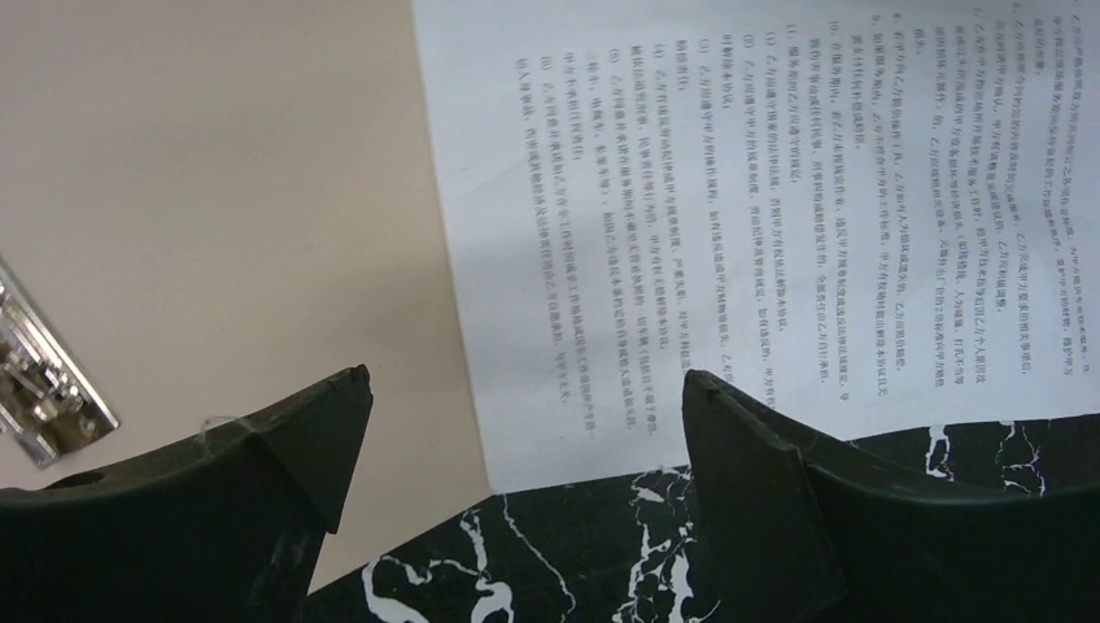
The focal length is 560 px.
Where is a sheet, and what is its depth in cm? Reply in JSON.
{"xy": [769, 188], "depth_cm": 23.2}
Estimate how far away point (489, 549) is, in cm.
25.3
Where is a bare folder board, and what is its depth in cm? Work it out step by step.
Location: (223, 249)
Edges: (30, 293), (452, 293)
Apparent size = 452 - 30 = 422 px
Real size: about 16.4 cm
Distance from the camera = focal length * real size / apparent size = 560 * 16.4 / 422 = 21.8 cm
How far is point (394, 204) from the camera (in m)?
0.222
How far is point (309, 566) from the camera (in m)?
0.112
